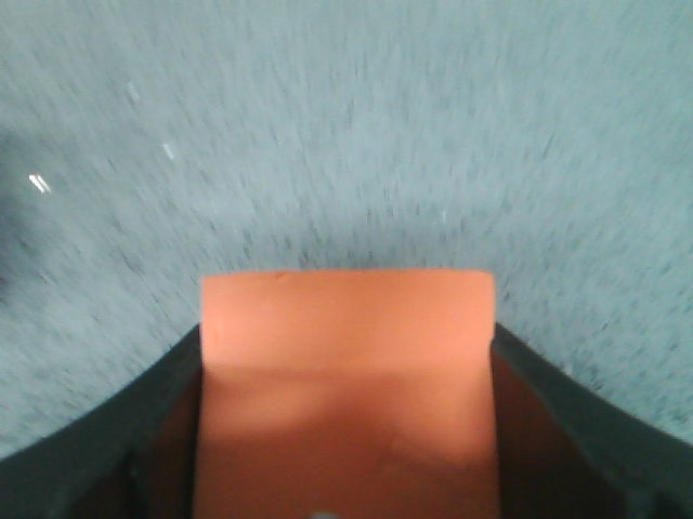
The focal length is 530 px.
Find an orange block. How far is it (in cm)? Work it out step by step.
Position in the image: (348, 394)
Edge pixels: (203, 394), (492, 394)
Span in the image = 492 − 203 = 289 px
Real span ≈ 5.4 cm
Distance = focal length × real span / span in the image = 530 × 5.4 / 289 = 9.9 cm
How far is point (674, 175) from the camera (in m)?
0.25
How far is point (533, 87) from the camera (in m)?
0.26
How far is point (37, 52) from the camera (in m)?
0.24
